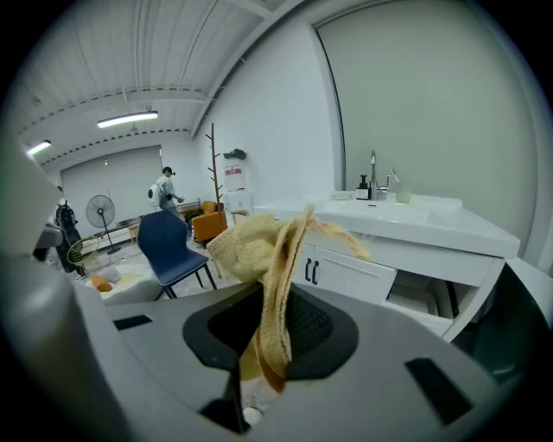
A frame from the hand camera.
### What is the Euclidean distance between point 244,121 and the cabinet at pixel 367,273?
186.9 centimeters

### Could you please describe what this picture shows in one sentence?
A gripper holds a yellow cloth in a bright white room with a sink counter on the right, and a blue chair, a fan and a person in the background.

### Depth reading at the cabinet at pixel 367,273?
36.2 centimeters

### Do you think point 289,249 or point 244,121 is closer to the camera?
Point 289,249

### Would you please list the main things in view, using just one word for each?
Gripper, cloth, chair, sink, faucet, cabinet, fan, person

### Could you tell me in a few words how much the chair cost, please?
Can't tell from the photo.

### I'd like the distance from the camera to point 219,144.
203.9 centimeters

